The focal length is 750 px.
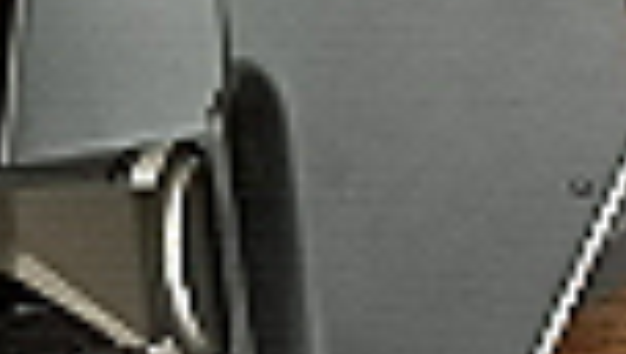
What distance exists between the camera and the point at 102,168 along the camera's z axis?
462 mm

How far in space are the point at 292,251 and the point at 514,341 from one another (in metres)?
0.119

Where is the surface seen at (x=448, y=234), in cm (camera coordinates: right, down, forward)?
(6.9, 2.9, 39.7)

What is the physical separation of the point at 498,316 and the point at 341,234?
8.7cm

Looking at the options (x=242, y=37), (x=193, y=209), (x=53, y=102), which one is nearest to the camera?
(x=193, y=209)

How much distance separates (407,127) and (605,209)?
0.340 ft

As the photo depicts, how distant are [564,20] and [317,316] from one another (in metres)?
0.204

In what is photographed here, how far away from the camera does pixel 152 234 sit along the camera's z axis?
36.5cm

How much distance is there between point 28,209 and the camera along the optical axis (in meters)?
0.293

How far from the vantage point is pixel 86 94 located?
1.671 ft

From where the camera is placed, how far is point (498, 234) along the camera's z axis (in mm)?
393

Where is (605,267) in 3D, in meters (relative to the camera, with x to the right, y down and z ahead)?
(0.142, 0.043, 0.388)

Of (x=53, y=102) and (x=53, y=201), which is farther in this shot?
(x=53, y=102)

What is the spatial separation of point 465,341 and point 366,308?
5.1 cm

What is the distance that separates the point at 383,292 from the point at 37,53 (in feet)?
1.022

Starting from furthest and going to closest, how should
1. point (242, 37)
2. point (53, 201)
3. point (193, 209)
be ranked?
point (242, 37)
point (193, 209)
point (53, 201)

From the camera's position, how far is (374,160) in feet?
1.347

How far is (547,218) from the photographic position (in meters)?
0.390

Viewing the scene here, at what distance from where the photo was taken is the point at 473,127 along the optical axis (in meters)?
0.405

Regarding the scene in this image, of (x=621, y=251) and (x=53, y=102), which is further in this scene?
(x=53, y=102)

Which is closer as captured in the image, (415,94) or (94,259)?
(94,259)

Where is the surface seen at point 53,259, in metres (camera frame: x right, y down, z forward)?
(-0.109, 0.035, 0.307)

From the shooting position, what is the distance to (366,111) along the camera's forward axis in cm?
41.8
